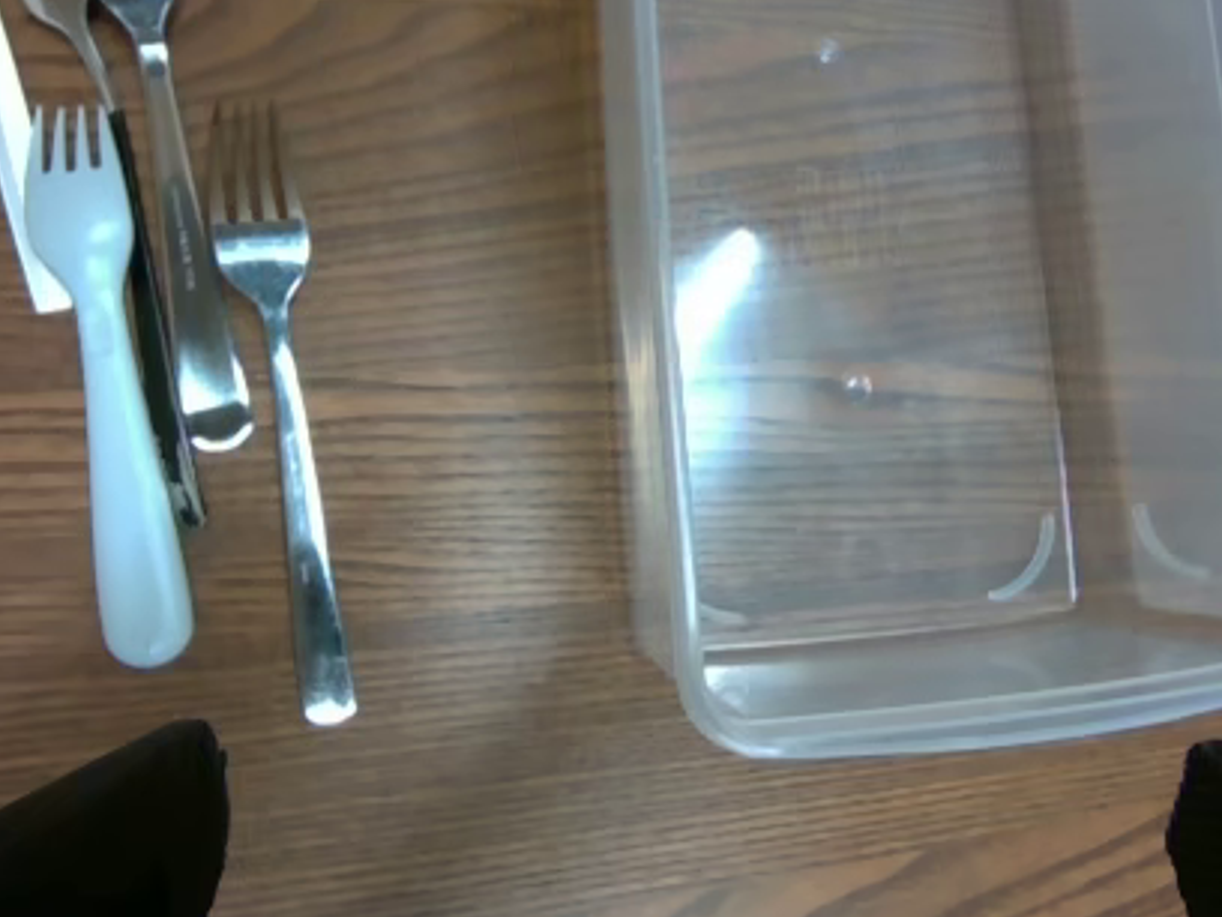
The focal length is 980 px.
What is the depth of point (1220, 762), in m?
0.087
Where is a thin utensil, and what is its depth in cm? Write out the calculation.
Position in the image: (79, 193)
Edge pixels: (61, 111), (154, 667)
Size in the image = √((154 - 61)² + (667 - 111)²) = 564 px
True size ≈ 15.8 cm
Distance = focal length × true size / size in the image = 980 × 15.8 / 564 = 27.5 cm
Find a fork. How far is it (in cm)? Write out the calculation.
Position in the image: (259, 217)
Edge pixels: (237, 111), (352, 715)
Size in the image = √((352 - 237)² + (715 - 111)²) = 615 px
True size ≈ 18.0 cm
Distance = focal length × true size / size in the image = 980 × 18.0 / 615 = 28.7 cm
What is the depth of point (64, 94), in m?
0.275
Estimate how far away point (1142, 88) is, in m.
0.337
